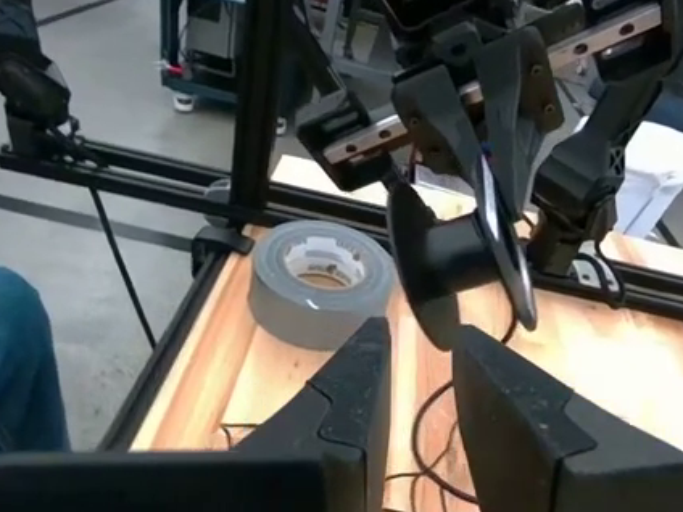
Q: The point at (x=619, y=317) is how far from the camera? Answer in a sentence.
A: Its depth is about 588 mm.
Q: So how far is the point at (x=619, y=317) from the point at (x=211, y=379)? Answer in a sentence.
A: It's about 460 mm.
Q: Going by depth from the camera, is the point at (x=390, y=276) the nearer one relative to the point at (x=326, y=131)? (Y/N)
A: N.
